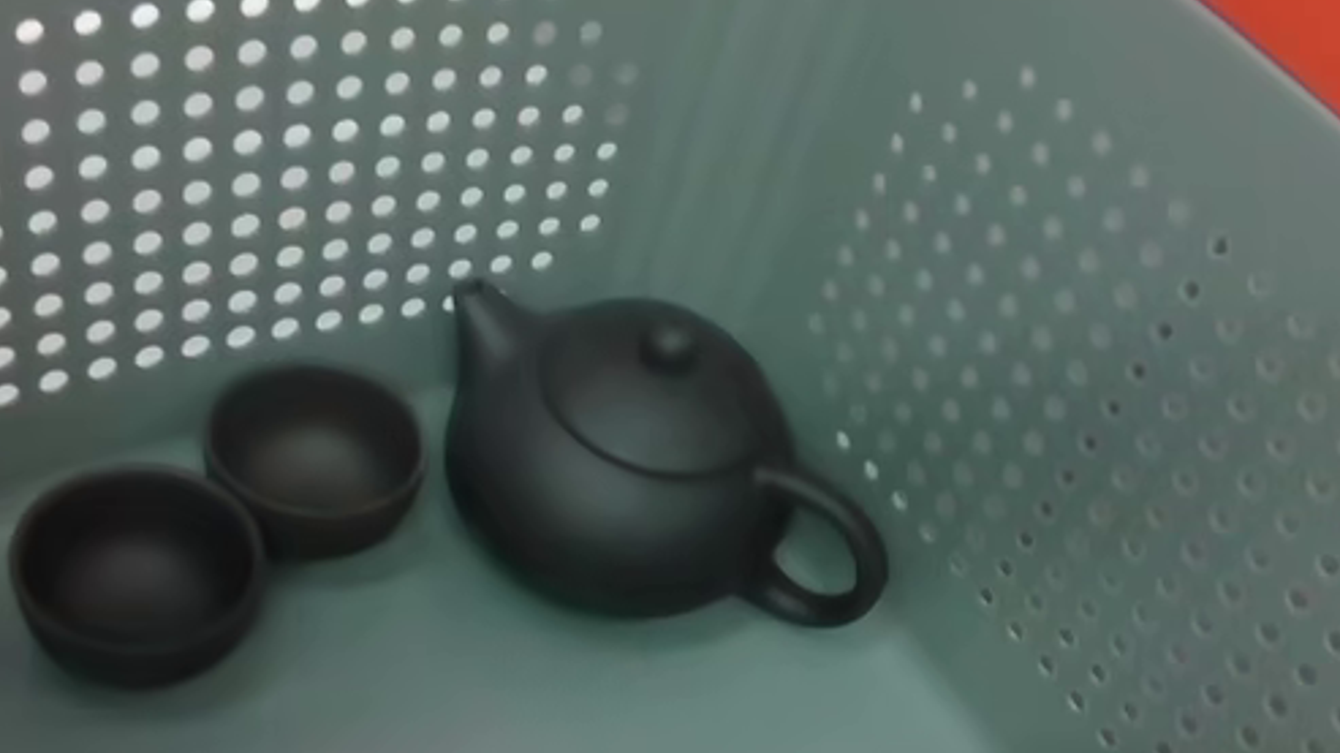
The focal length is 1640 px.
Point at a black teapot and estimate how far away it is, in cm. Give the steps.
Position in the image: (626, 468)
Endpoints: (450, 436), (822, 479)
Apparent size = sqrt((822 - 450)^2 + (479 - 436)^2) = 374 px
Physical size: about 8.7 cm
Distance = focal length * physical size / apparent size = 1640 * 8.7 / 374 = 38.1 cm
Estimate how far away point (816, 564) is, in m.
0.404
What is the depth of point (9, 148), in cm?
29.8
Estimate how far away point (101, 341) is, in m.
0.346
